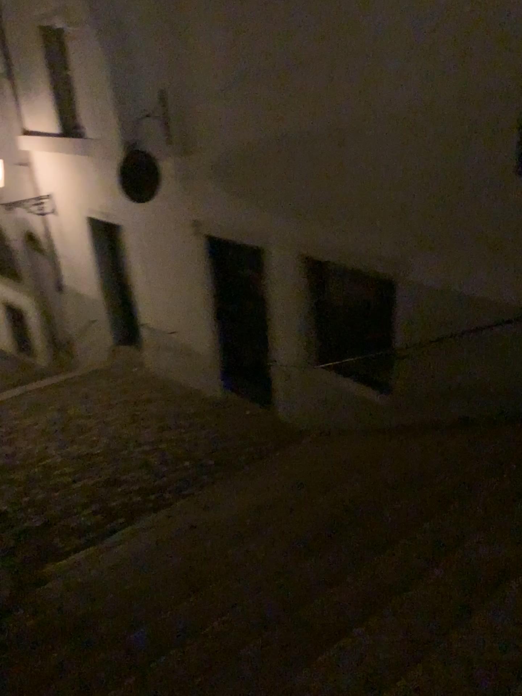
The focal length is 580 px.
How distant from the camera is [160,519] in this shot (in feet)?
16.3

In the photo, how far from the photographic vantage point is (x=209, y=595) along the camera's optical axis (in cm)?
306

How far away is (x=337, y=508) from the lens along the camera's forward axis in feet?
12.2

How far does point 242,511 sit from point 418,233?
2.54m

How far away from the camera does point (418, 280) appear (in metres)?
4.71

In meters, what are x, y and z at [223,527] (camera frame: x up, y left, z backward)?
(-1.35, 0.27, -4.17)

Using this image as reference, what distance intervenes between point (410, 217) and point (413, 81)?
981 millimetres

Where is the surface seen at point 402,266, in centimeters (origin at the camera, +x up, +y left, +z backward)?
(62, -119, -483)

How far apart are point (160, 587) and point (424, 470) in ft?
6.04

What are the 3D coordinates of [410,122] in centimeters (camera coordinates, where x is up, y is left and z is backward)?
(161, -111, -428)

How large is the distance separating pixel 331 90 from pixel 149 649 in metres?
4.25

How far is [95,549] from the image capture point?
4730mm

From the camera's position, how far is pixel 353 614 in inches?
92.0

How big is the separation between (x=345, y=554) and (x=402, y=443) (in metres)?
1.98

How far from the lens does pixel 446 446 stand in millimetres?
4320

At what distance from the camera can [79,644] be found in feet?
9.91

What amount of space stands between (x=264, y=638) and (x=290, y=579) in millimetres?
528

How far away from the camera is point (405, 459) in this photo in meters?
4.29
